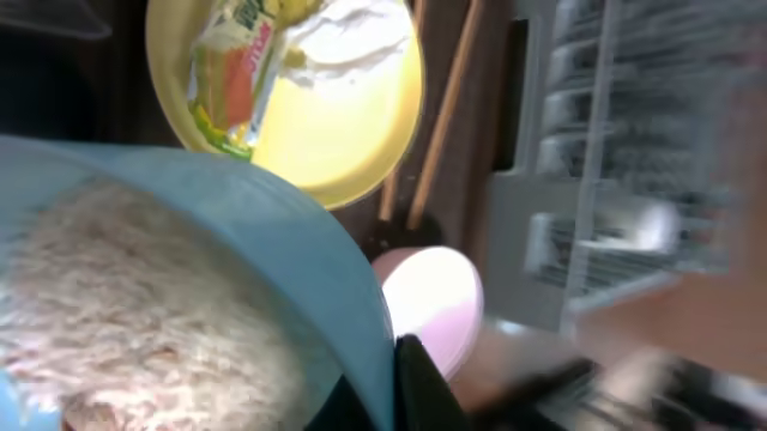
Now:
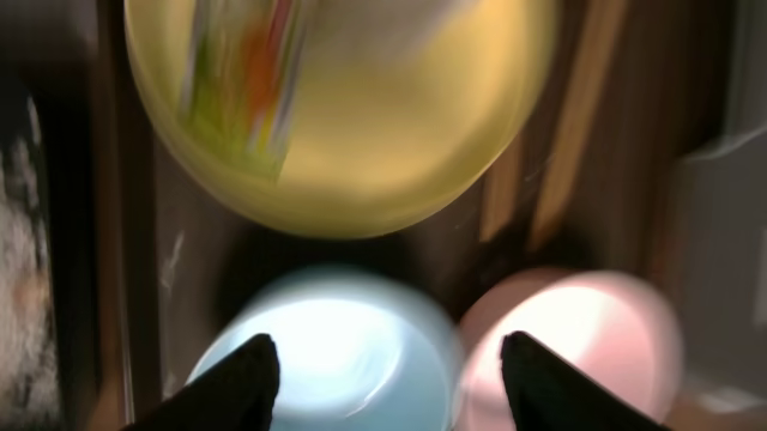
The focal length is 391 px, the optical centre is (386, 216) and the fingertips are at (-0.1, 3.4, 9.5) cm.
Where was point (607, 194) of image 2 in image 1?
[452, 192]
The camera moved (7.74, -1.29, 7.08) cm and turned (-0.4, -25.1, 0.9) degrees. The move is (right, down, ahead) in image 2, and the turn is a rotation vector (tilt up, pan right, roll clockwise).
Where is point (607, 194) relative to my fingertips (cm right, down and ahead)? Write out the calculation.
In image 1: (452, 192)
Lens distortion: small
With the camera's turn undone = (452, 192) rotated by (0.4, 25.1, -0.9) degrees = (656, 181)
Shift in x = 656 - 607 = 49 px
Pixels from centre = 656 - 386 = 270 px
Depth = (focal length * move right - pixels from centre * move ahead) / shift = (391 * 7.74 - 270 * 7.08) / 49 = (3026.34 - 1911.6) / 49 = 1114.74 / 49 = 22.7 cm
Right of the camera = (x - centre x) * depth / focal length = (607 - 386) * 22.7 / 391 = 12.8 cm
Down from the camera = (y - centre y) * depth / focal length = (194 - 216) * 22.7 / 391 = -1.3 cm
From the fingertips = (right, down, depth) - fingertips = (12.8, -1.3, 22.7) - (-0.1, 3.4, 9.5) = (12.9, -4.7, 13.2) cm
Would closing now pinch that exact spot? no
